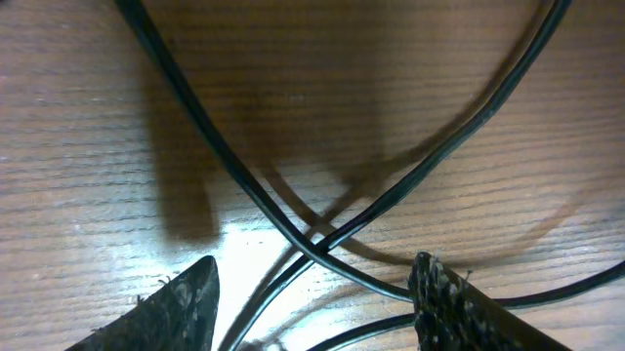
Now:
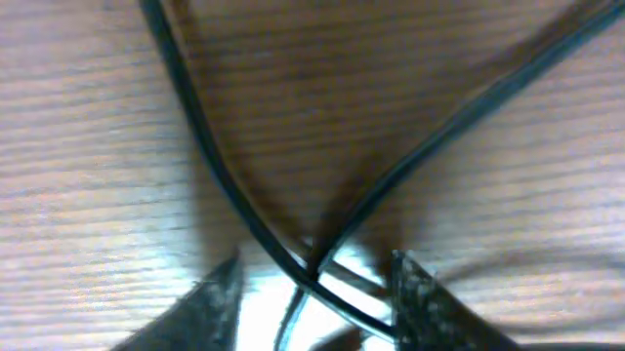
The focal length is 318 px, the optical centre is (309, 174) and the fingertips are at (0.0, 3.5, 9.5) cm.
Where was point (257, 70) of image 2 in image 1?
[293, 109]
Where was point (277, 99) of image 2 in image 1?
[305, 132]
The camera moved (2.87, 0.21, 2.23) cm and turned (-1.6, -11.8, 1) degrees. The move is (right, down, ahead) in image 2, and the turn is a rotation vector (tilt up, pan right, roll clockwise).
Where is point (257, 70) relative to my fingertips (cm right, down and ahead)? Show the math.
Match in image 1: (293, 109)
Lens distortion: small
Corrected for the turn = (293, 109) rotated by (1.6, 11.8, -1) degrees = (358, 99)
Disparity in x = 358 - 257 = 101 px
Pixels from centre = 358 - 309 = 49 px
Depth = (focal length * move right - pixels from centre * move ahead) / disparity = (318 * 2.87 - 49 * 2.23) / 101 = (912.66 - 109.27) / 101 = 803.39 / 101 = 8.0 cm
Right of the camera = (x - centre x) * depth / focal length = (257 - 309) * 8.0 / 318 = -1.3 cm
Down from the camera = (y - centre y) * depth / focal length = (70 - 174) * 8.0 / 318 = -2.6 cm
Offset = (right, down, depth) - fingertips = (-1.3, -2.6, 8.0) - (0.0, 3.5, 9.5) = (-1.3, -6.1, -1.5) cm
Between the fingers? no
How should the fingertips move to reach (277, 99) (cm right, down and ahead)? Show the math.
Match in image 1: (305, 132)
Lens distortion: small
Corrected for the turn = (305, 132) rotated by (1.6, 11.8, -1) degrees = (371, 122)
Disparity in x = 371 - 277 = 94 px
Pixels from centre = 371 - 309 = 62 px
Depth = (focal length * move right - pixels from centre * move ahead) / disparity = (318 * 2.87 - 62 * 2.23) / 94 = (912.66 - 138.26) / 94 = 774.4 / 94 = 8.2 cm
Right of the camera = (x - centre x) * depth / focal length = (277 - 309) * 8.2 / 318 = -0.8 cm
Down from the camera = (y - centre y) * depth / focal length = (99 - 174) * 8.2 / 318 = -1.9 cm
Offset = (right, down, depth) - fingertips = (-0.8, -1.9, 8.2) - (0.0, 3.5, 9.5) = (-0.8, -5.4, -1.3) cm
Between the fingers? no
